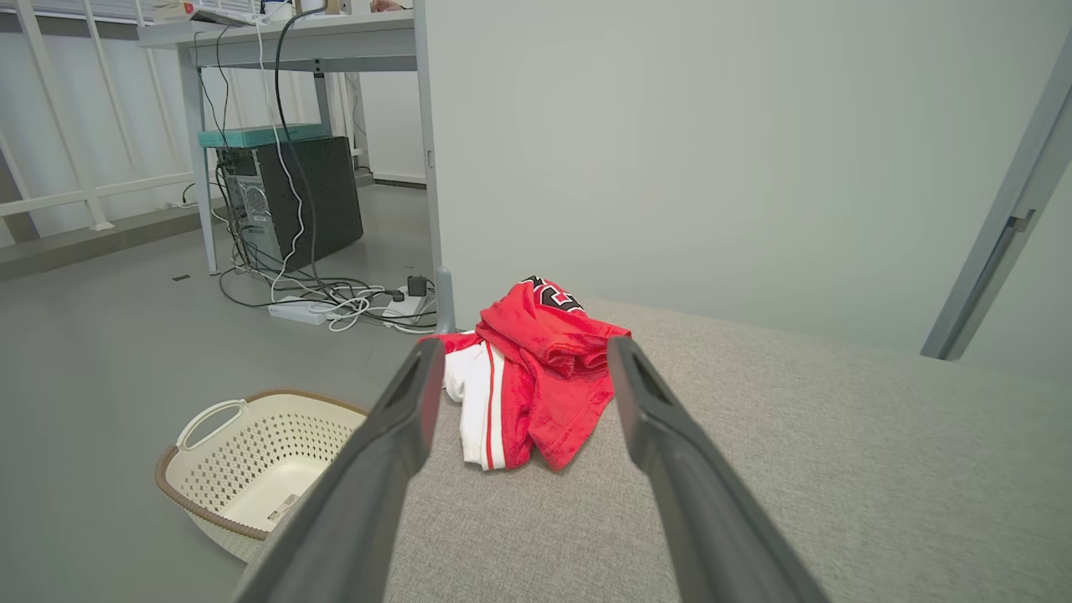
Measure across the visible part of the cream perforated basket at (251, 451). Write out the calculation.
True size ≈ 25.1 cm
Edges: (194, 522), (301, 391)
Apparent size = √((301 − 194)² + (522 − 391)²) = 169 px
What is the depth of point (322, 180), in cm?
167.8
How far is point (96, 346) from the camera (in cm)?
115.6
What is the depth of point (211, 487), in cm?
63.7
